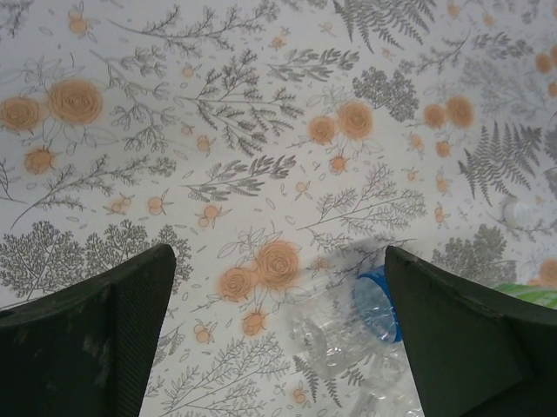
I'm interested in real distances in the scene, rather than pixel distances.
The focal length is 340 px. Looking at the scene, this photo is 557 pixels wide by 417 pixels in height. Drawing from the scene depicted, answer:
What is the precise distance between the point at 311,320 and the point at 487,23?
437 mm

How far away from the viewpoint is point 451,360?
0.289 ft

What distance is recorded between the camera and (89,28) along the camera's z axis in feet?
0.942

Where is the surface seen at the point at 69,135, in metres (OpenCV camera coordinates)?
(-0.167, -0.060, 0.274)

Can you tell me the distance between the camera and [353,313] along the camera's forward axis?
1.107 ft

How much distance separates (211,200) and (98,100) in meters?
0.125

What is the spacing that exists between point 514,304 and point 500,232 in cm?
39.2

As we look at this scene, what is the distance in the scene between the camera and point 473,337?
3.06 inches

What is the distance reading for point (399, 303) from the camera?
0.414 feet

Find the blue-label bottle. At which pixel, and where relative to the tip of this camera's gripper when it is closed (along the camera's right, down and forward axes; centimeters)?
(379, 305), offset (9.0, 6.6, 14.9)

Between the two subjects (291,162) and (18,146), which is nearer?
(18,146)

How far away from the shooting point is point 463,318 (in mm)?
82

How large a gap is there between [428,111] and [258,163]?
217 mm

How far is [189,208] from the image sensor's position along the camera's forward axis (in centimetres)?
29.9

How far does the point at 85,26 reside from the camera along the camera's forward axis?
0.939 feet

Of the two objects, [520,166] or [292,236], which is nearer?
[292,236]

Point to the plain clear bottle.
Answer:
[335, 334]

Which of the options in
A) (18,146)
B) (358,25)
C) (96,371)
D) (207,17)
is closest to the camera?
(96,371)

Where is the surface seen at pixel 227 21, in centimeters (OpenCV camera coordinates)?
(-4.6, -18.1, 32.6)
